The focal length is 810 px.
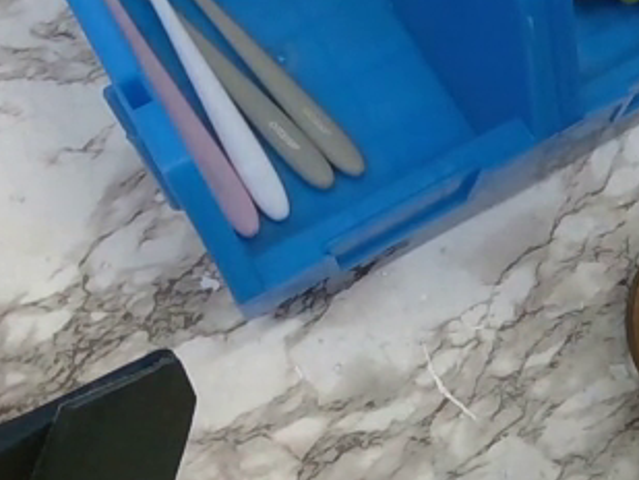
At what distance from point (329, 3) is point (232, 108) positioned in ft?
0.257

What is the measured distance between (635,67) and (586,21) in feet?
0.248

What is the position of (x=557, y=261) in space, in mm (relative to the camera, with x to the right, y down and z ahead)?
(113, 10, 376)

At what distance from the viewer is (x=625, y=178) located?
1.276 feet

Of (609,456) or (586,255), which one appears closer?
(609,456)

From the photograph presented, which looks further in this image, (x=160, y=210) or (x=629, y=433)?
(x=160, y=210)

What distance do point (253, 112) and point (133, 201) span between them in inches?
2.68

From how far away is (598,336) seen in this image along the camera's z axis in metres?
0.364

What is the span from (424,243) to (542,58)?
0.109 metres

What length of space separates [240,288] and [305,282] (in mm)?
34

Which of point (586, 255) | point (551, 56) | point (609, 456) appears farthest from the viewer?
point (586, 255)

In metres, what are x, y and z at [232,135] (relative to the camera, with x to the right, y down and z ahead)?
(-0.038, -0.047, 0.384)

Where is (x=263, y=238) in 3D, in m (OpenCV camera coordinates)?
(-0.024, 0.000, 0.377)

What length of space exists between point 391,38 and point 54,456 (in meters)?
0.337

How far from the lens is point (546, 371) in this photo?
36.0 cm

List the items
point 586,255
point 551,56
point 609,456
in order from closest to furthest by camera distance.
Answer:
point 551,56 → point 609,456 → point 586,255

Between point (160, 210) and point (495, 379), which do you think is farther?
point (160, 210)

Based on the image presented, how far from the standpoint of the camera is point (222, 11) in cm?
40.8

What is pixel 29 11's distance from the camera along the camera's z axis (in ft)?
1.384

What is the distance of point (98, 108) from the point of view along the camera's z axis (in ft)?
1.330

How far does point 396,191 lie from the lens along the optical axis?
329mm

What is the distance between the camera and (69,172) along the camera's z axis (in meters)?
0.395

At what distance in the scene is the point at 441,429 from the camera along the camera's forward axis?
1.161 ft
